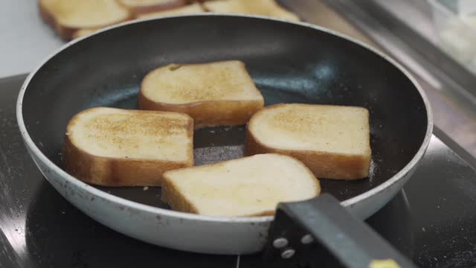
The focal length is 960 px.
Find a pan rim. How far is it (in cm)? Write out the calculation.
Location: (218, 218)
Endpoints: (21, 135), (432, 120)
Apparent span = √((432 − 21)² + (135 − 120)²) = 411 px
True span ≈ 24.8 cm
Distance from the camera = focal length × true span / apparent span = 960 × 24.8 / 411 = 57.9 cm
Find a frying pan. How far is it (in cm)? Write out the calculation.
Location: (273, 74)
Endpoints: (20, 118), (428, 109)
Apparent span = √((428 − 20)² + (118 − 109)²) = 408 px
True span ≈ 31.9 cm
Distance from the camera = focal length × true span / apparent span = 960 × 31.9 / 408 = 75.1 cm
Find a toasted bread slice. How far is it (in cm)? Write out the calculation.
Location: (239, 186)
Endpoints: (162, 192), (317, 180)
Apparent span = √((317 − 162)² + (192 − 180)²) = 155 px
True span ≈ 10.0 cm
Distance from the camera = focal length × true span / apparent span = 960 × 10.0 / 155 = 61.9 cm
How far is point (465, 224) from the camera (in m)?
0.65
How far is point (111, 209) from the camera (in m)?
0.57
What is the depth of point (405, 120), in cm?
72.1
